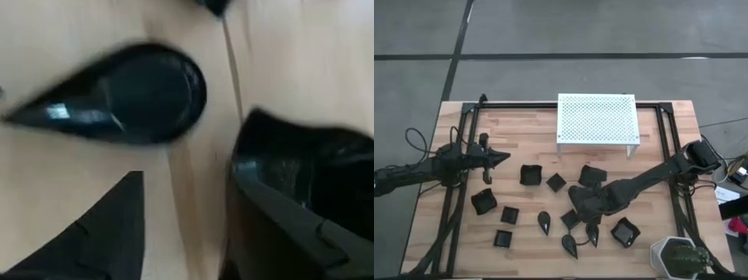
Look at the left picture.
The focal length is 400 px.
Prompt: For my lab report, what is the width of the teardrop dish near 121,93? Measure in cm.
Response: 3.7

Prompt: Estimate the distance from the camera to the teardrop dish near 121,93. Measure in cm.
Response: 17.6

